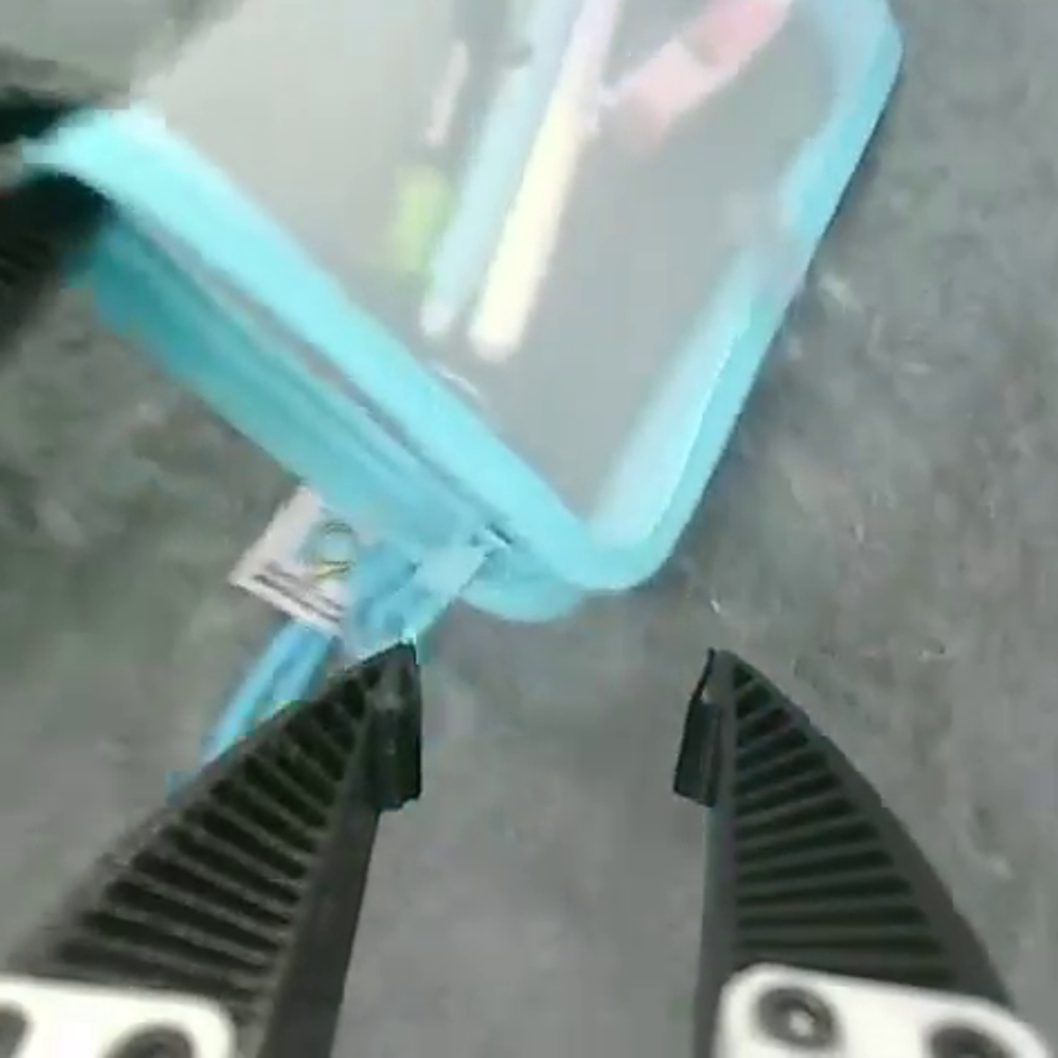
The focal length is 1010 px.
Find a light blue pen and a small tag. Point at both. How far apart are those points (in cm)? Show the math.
Light blue pen: pixel (446, 303), depth ≈ 17.8 cm
Small tag: pixel (296, 567), depth ≈ 24.6 cm
Difference in the image plane ≈ 6.4 cm
Depth difference = 24.6 − 17.8 = 6.8 cm
Straight-line distance = √(difference in the image plane² + depth difference²) = √(6.4² + 6.8²) = 9.3 cm
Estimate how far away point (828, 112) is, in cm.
26.1
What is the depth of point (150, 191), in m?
0.15
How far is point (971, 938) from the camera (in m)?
0.09
